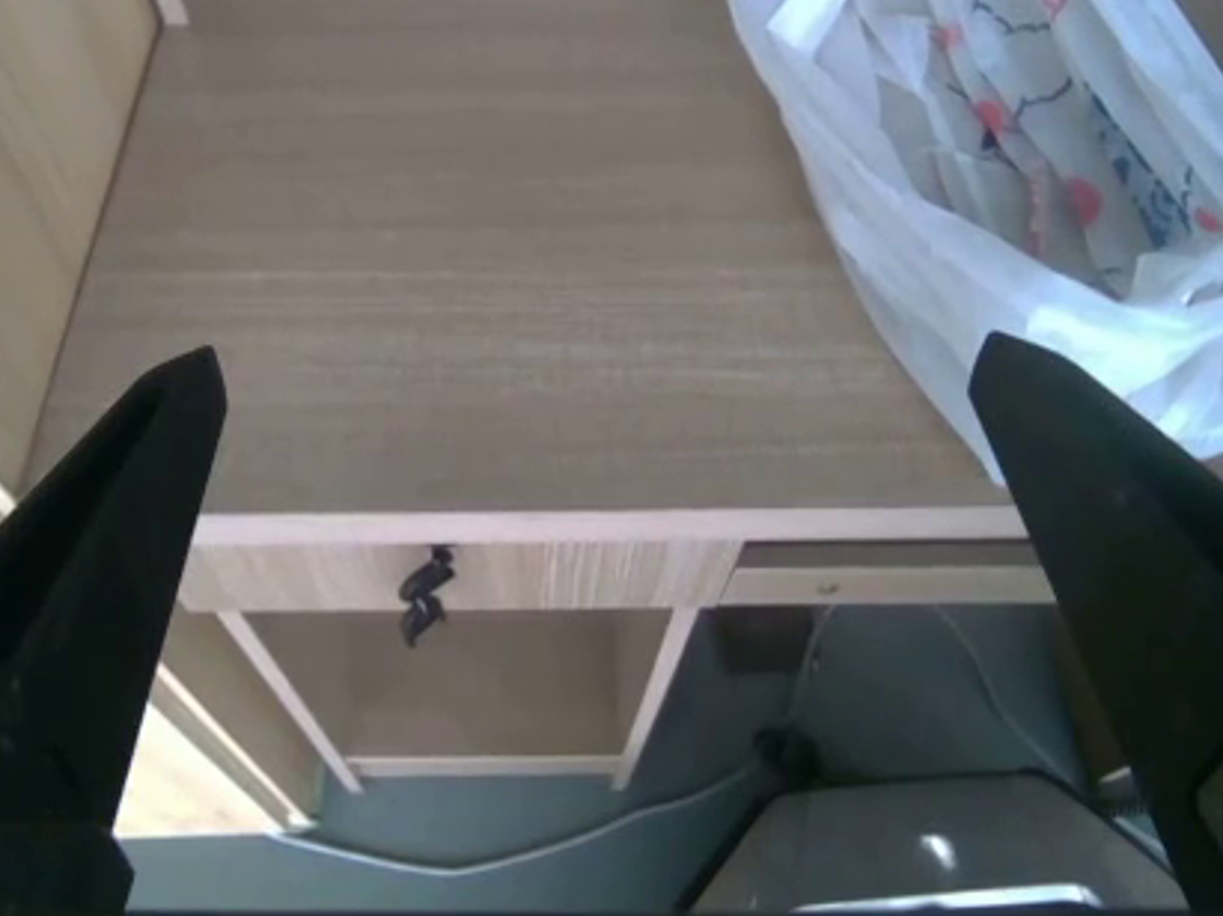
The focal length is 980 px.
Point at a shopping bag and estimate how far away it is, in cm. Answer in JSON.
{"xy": [1039, 132], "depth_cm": 49.6}
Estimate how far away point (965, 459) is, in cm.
41.6
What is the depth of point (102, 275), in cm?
46.8
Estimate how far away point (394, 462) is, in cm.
41.5
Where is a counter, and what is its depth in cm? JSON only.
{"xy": [441, 251], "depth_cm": 47.7}
